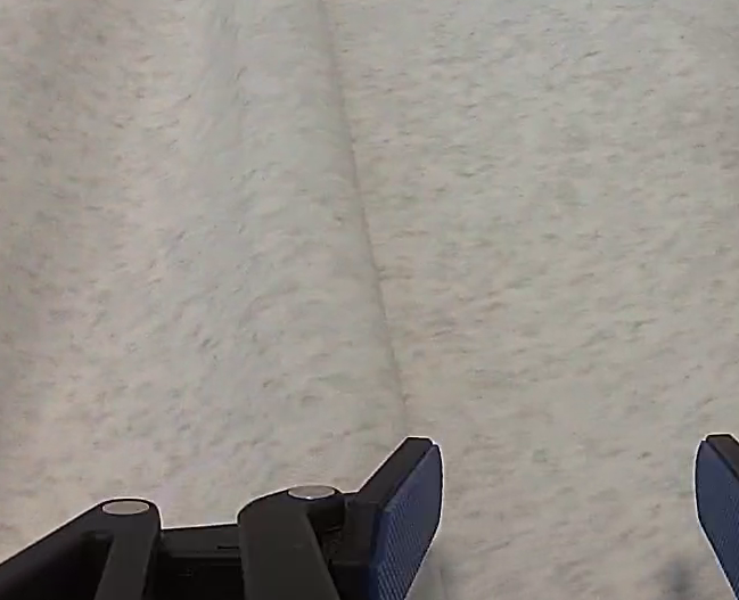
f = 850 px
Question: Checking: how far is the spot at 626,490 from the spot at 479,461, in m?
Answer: 0.037 metres

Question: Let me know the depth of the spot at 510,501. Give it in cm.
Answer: 19.7 centimetres

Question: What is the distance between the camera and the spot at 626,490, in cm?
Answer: 19.8 centimetres

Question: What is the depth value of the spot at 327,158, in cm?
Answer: 22.6 centimetres

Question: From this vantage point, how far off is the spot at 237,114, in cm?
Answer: 23.6 centimetres

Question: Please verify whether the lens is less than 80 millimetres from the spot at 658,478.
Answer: no

